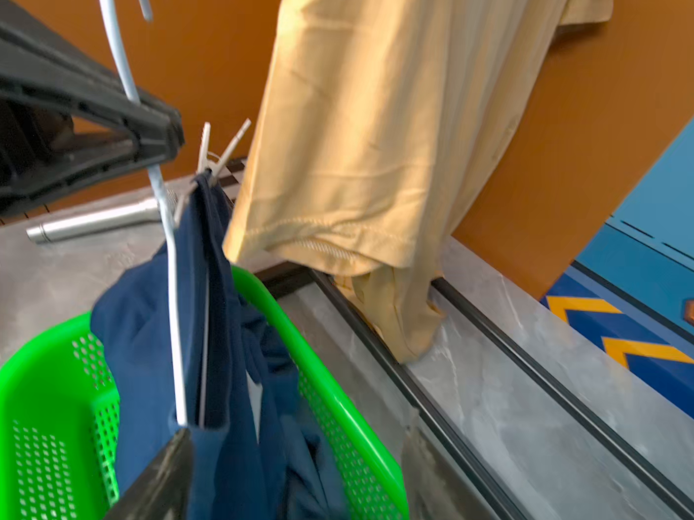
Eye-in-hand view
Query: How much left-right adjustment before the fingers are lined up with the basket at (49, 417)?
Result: left by 24.5 centimetres
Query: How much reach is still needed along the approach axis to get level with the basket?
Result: 15.9 centimetres
